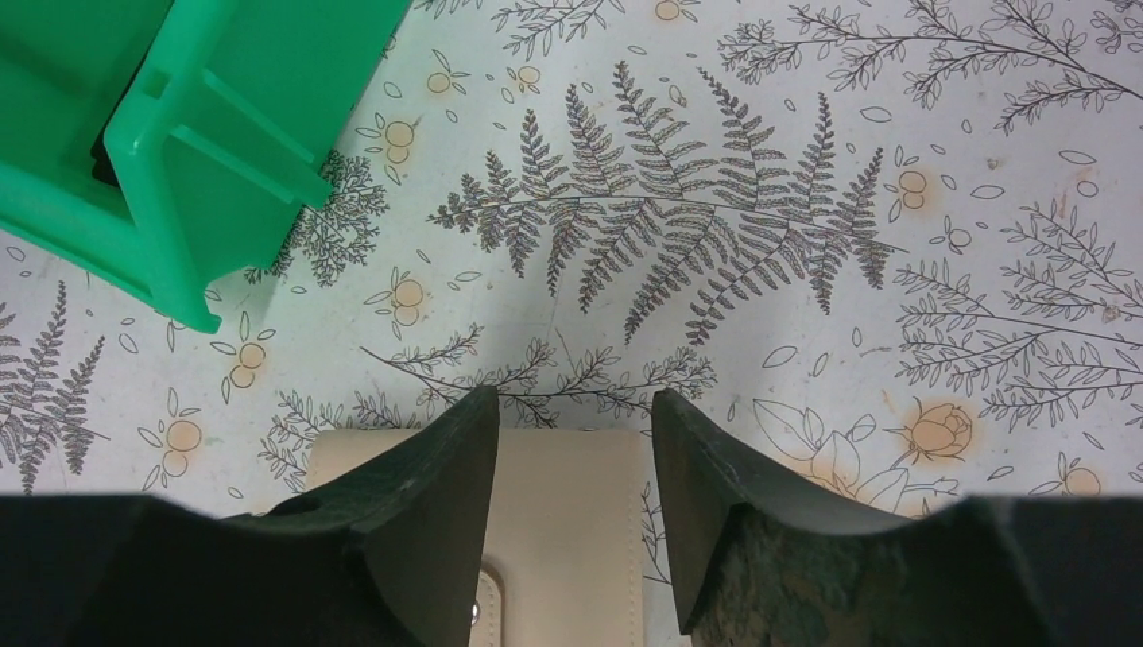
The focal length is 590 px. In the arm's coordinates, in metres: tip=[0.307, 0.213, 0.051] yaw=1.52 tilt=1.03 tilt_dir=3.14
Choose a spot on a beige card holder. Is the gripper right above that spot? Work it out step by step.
Beige card holder: at (573, 526)
Where the gripper would land: (587, 406)
Offset right in the picture ~ -0.004 m
Offset up in the picture ~ -0.037 m
Picture right, in the arm's axes = (cos(yaw), sin(yaw)) = (cos(1.52), sin(1.52)) = (0.051, 0.999)
Picture up, in the arm's axes = (-sin(yaw), cos(yaw)) = (-0.999, 0.051)
Move = offset right * picture right + offset up * picture up = -0.004 * (0.051, 0.999) + (-0.037) * (-0.999, 0.051) = (0.037, -0.006) m
Target = tip + move = (0.307, 0.213) + (0.037, -0.006) = (0.344, 0.207) m
Distance to move = sqrt(0.037**2 + (-0.006)**2) = 0.037 m
Lined up (within 0.02 m)? 0.037 >= 0.02, so no
